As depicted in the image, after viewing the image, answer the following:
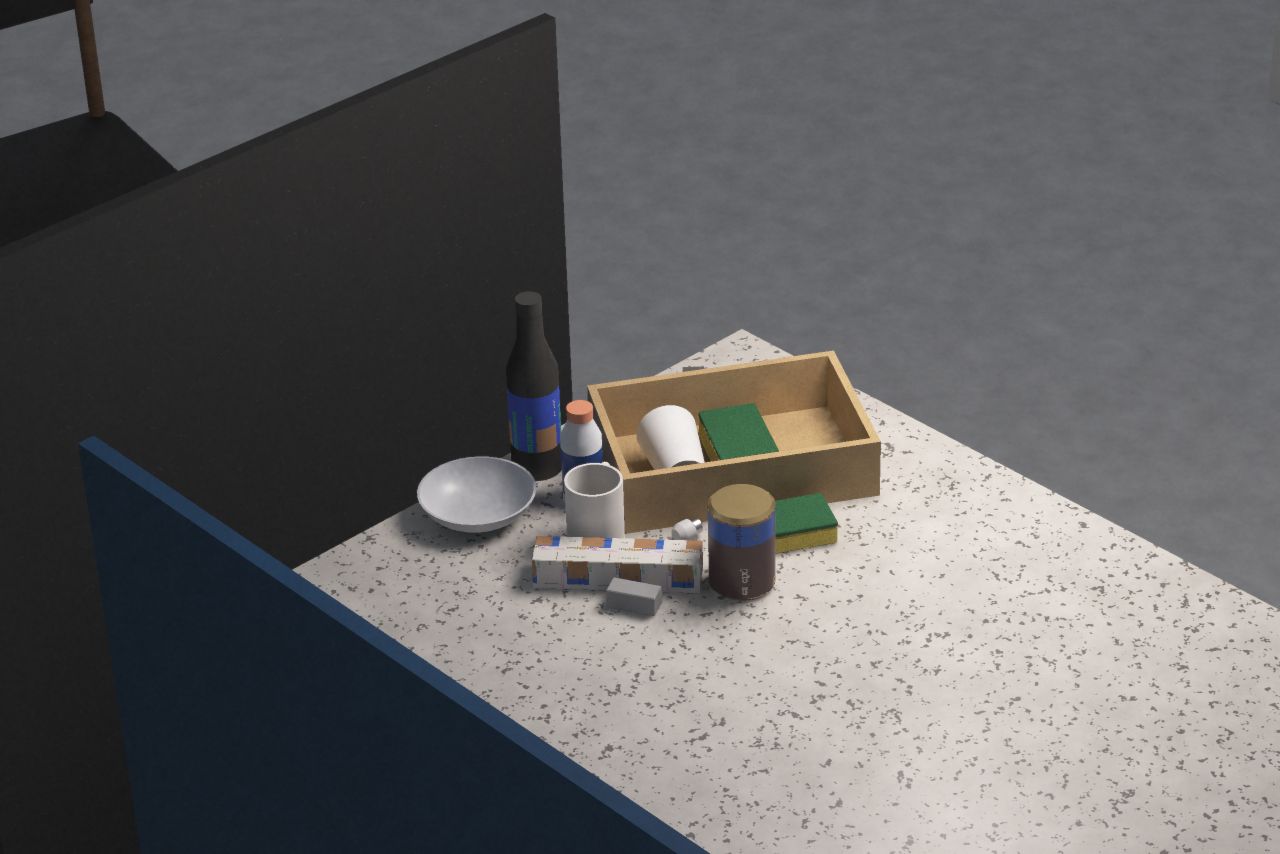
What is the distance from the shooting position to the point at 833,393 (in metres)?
3.618

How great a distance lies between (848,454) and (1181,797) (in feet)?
2.013

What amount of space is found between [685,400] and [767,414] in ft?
0.350

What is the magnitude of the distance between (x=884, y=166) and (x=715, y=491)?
2691 mm

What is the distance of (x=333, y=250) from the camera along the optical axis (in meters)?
3.750

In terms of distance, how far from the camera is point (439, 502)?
137.83 inches

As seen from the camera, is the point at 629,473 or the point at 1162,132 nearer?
the point at 629,473

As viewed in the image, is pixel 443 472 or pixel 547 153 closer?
pixel 443 472

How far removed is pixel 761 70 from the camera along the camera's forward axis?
6.405 metres

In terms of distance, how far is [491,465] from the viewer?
11.586ft

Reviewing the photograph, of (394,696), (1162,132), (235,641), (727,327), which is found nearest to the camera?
(394,696)

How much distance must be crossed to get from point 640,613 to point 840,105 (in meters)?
3.088

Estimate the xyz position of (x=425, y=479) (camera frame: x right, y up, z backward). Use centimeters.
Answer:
(-24.6, -6.0, -349.9)

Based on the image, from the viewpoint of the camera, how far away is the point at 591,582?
3.363 m

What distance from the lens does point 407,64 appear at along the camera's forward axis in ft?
21.224

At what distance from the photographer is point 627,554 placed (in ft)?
11.013

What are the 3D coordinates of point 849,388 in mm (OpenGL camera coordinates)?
(245, 45, -3558)
